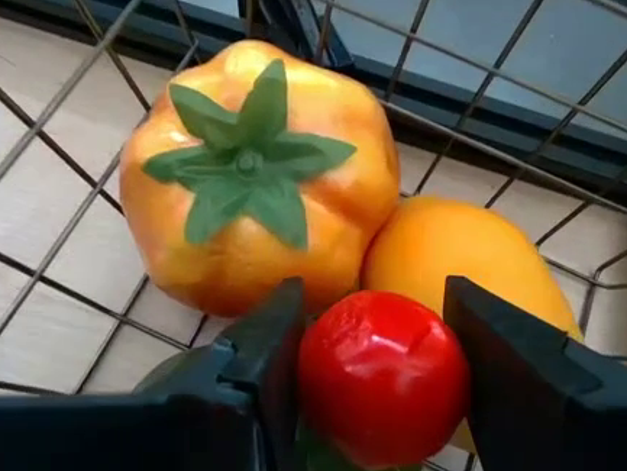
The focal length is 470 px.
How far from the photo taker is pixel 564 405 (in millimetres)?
59

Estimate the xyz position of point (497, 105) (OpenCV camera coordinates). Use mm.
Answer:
(73, -52, 184)

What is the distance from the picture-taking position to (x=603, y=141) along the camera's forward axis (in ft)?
0.607

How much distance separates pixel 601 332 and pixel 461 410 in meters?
0.122

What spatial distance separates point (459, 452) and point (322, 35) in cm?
14.7

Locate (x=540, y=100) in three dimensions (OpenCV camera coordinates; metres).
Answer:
(0.102, -0.060, 0.206)

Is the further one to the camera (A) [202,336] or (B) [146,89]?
(B) [146,89]

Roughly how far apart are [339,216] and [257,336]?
5.3 centimetres

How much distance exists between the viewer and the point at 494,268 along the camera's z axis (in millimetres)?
124

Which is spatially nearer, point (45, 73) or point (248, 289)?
point (248, 289)

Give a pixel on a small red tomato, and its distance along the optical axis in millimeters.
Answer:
(383, 378), 82 millimeters

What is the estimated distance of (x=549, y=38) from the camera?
0.728ft

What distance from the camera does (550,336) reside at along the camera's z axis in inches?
2.89

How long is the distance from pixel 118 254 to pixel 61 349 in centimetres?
3.6

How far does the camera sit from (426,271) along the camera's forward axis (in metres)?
0.123

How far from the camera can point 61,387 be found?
0.157 meters

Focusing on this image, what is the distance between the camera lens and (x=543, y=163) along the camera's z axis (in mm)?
184

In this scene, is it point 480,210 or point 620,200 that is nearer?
point 480,210
